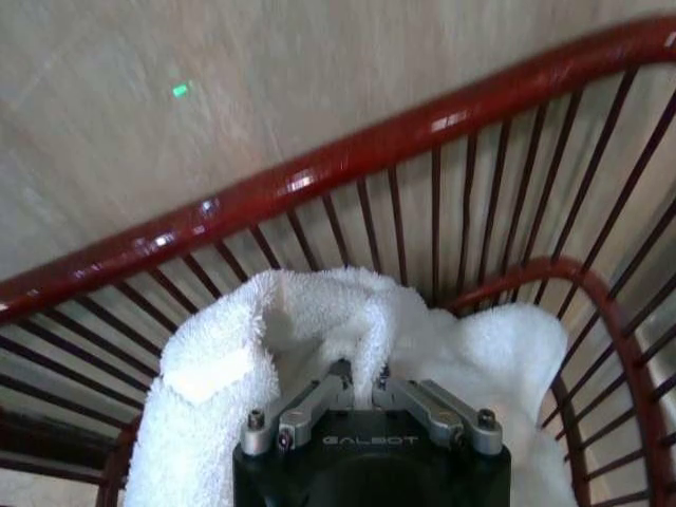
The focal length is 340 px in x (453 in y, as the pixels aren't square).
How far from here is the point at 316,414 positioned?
0.416ft

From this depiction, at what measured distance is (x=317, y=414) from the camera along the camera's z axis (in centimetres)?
12.8

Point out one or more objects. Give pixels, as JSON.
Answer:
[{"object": "towel", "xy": [316, 327]}]

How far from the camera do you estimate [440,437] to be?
0.118 m

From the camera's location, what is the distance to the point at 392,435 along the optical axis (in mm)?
123

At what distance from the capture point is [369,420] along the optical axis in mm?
129
